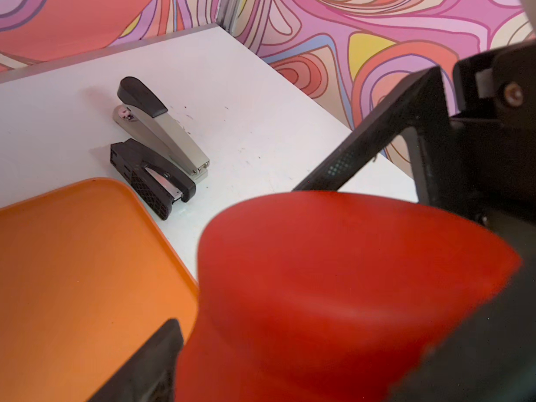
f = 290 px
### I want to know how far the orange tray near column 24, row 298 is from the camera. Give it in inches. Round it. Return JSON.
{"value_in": 10}

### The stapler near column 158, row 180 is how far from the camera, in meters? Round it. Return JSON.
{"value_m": 0.35}

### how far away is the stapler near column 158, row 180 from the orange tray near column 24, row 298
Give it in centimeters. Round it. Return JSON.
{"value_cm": 15}

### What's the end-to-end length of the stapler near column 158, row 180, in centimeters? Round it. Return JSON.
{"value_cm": 10}

